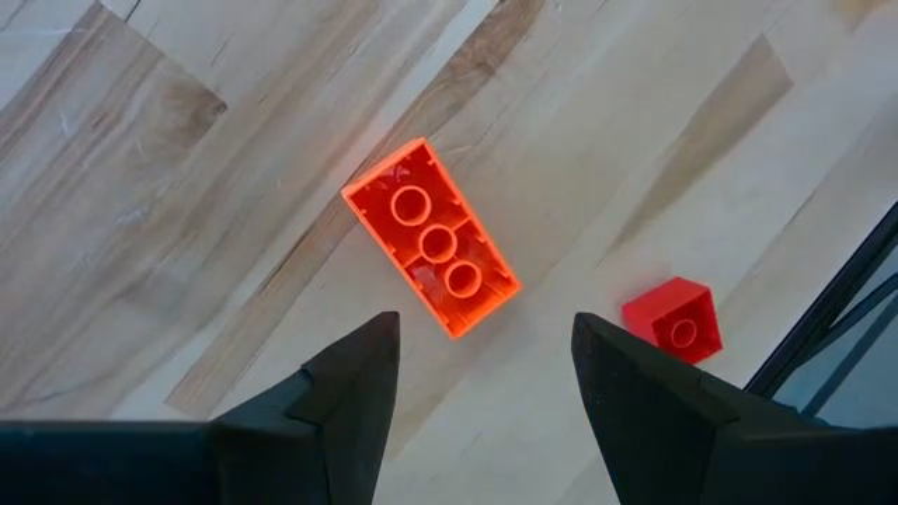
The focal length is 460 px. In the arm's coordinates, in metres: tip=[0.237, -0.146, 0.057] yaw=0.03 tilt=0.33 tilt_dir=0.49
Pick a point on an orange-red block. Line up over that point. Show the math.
Orange-red block: at (410, 205)
Going straight down, the gripper lands at: (436, 282)
Error right in the picture ~ -0.009 m
Error up in the picture ~ 0.027 m
Picture right, in the arm's axes = (cos(yaw), sin(yaw)) = (cos(0.03), sin(0.03)) = (1.000, 0.030)
Picture up, in the arm's axes = (-sin(yaw), cos(yaw)) = (-0.030, 1.000)
Move = error right * picture right + error up * picture up = -0.009 * (1.000, 0.030) + 0.027 * (-0.030, 1.000) = (-0.010, 0.027) m
Goal = tip + move = (0.237, -0.146) + (-0.010, 0.027) = (0.227, -0.119) m
Length of the move = sqrt((-0.010)**2 + 0.027**2) = 0.029 m
Already lined up (within 0.02 m)? 0.029 >= 0.02, so no
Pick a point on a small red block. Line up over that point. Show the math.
Small red block: at (668, 316)
Going straight down, the gripper lands at: (436, 282)
Error right in the picture ~ 0.100 m
Error up in the picture ~ -0.023 m
Picture right, in the arm's axes = (cos(yaw), sin(yaw)) = (cos(0.03), sin(0.03)) = (1.000, 0.030)
Picture up, in the arm's axes = (-sin(yaw), cos(yaw)) = (-0.030, 1.000)
Move = error right * picture right + error up * picture up = 0.100 * (1.000, 0.030) + (-0.023) * (-0.030, 1.000) = (0.101, -0.020) m
Goal = tip + move = (0.237, -0.146) + (0.101, -0.020) = (0.338, -0.166) m
Length of the move = sqrt(0.101**2 + (-0.020)**2) = 0.103 m
Already lined up (within 0.02 m)? 0.103 >= 0.02, so no
